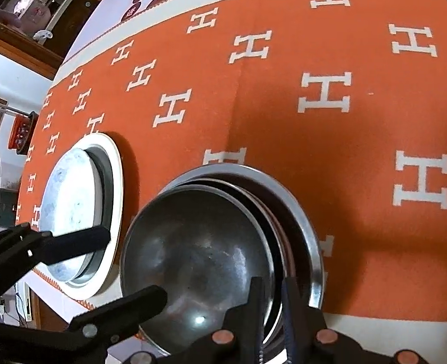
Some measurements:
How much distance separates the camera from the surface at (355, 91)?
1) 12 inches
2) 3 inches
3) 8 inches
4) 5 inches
3
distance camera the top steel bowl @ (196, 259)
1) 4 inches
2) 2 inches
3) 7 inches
3
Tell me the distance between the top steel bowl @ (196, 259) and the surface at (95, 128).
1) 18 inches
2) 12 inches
2
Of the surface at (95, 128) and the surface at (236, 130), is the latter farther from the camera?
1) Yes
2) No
2
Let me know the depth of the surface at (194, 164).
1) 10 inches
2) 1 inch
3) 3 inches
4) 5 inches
1
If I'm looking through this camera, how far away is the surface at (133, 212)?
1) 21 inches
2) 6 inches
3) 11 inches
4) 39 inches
3
